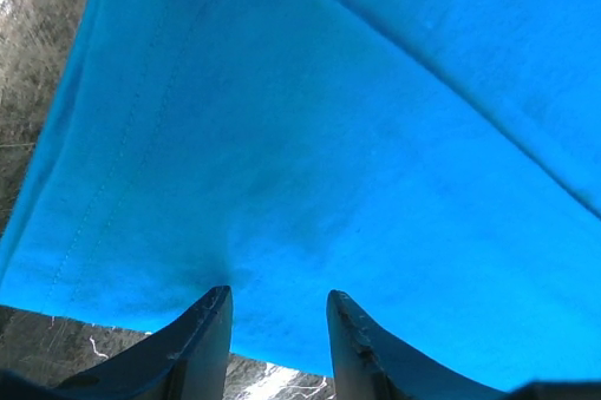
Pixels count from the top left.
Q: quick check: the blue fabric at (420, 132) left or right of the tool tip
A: Right.
